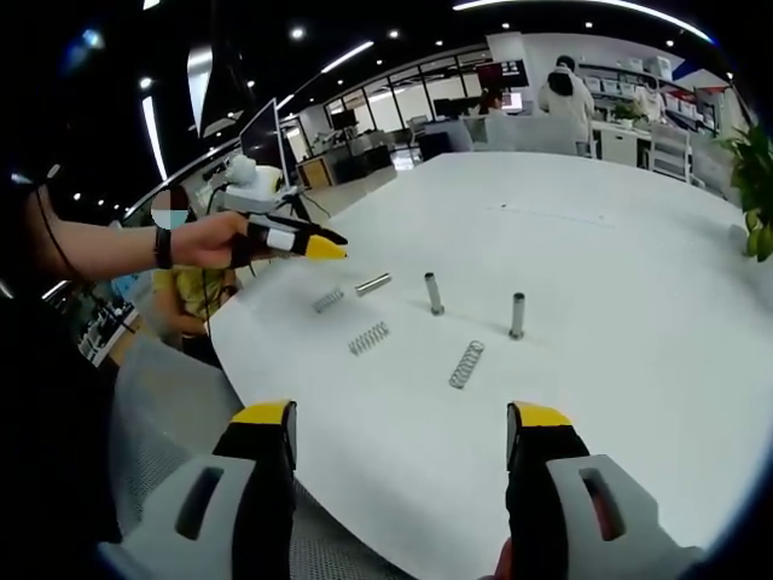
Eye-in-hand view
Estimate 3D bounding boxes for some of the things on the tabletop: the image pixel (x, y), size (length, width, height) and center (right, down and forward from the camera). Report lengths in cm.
silver metal pin: [516, 332], [1.4, 1.3, 5.6], [13.3, 3.0, 23.4] cm

